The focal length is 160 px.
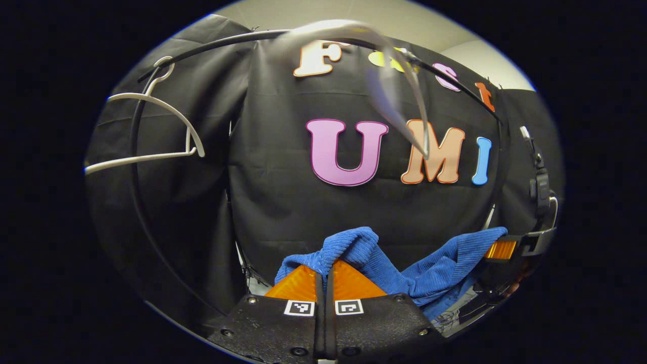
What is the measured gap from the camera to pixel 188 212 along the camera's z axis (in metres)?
0.396

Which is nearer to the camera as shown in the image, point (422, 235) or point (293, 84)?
point (293, 84)

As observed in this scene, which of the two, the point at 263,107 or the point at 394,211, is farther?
the point at 394,211

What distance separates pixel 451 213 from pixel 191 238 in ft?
3.670

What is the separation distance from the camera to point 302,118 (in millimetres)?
567

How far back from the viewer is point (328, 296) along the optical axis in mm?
75

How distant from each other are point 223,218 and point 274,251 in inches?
11.22

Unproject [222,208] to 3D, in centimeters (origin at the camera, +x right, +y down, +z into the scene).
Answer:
(-43.7, 11.6, 59.4)

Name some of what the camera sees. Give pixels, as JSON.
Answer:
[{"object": "blue garment", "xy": [429, 275]}]

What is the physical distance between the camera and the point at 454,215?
0.589 metres

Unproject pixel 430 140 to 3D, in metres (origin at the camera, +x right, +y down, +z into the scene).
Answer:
(0.438, -0.205, 0.533)

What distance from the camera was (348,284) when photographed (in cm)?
8.8

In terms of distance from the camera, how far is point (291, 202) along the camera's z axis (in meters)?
0.636

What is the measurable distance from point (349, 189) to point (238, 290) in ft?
2.644

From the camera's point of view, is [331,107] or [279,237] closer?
[331,107]

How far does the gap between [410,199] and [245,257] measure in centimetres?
85.7

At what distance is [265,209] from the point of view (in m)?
0.636

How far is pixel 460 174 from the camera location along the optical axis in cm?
56.2
